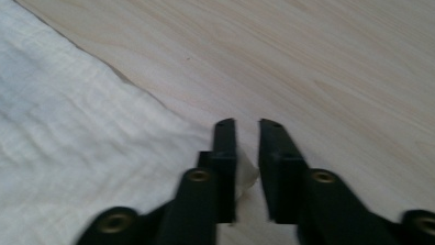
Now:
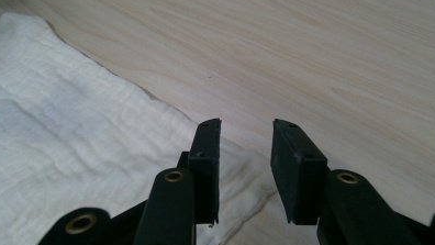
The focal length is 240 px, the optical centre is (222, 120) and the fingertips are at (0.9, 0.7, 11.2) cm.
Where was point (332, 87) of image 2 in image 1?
[314, 79]
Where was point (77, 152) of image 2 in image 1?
[31, 135]
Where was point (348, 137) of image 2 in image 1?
[326, 133]
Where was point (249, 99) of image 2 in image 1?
[230, 86]
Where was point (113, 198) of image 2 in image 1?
[72, 190]
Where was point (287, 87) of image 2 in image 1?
[269, 76]
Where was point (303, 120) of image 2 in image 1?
[283, 112]
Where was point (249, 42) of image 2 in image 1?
[233, 22]
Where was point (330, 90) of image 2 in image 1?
[312, 82]
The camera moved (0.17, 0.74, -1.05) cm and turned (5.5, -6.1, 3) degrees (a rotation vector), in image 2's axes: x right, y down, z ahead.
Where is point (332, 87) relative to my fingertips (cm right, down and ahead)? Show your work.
Match in image 1: (314, 79)
Lens distortion: small
Corrected for the turn = (314, 79) rotated by (-5.5, 6.1, -3) degrees = (341, 95)
Disparity in x = 341 - 332 = 9 px, too small to triangulate
Depth by eye ≈ 17.0 cm
Right of the camera = (x - centre x) · depth / focal length = (332 - 222) · 17.0 / 240 = 7.8 cm
Down from the camera = (y - centre y) · depth / focal length = (87 - 120) · 17.0 / 240 = -2.3 cm
Offset = (right, down, depth) - fingertips = (7.8, -2.3, 17.0) - (0.9, 0.7, 11.2) = (6.9, -3.0, 5.8) cm
Would closing now pinch that exact spot? no
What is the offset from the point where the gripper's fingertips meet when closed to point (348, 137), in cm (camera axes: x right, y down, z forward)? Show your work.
Match in image 1: (326, 133)
Lens distortion: small
Corrected for the turn = (326, 133) rotated by (-5.5, 6.1, -3) degrees = (360, 151)
Disparity in y = 151 - 137 = 14 px
Pixels from centre = 151 - 120 = 31 px
Depth = (focal length · move down - pixels from centre · move ahead) / disparity = (240 · 0.74 - 31 · (-1.05)) / 14 = (177.6 - (-32.55)) / 14 = 210.15 / 14 = 15.0 cm
Right of the camera = (x - centre x) · depth / focal length = (348 - 222) · 15.0 / 240 = 7.9 cm
Down from the camera = (y - centre y) · depth / focal length = (137 - 120) · 15.0 / 240 = 1.1 cm
Offset = (right, down, depth) - fingertips = (7.9, 1.1, 15.0) - (0.9, 0.7, 11.2) = (7.0, 0.4, 3.8) cm
Would closing now pinch that exact spot? no
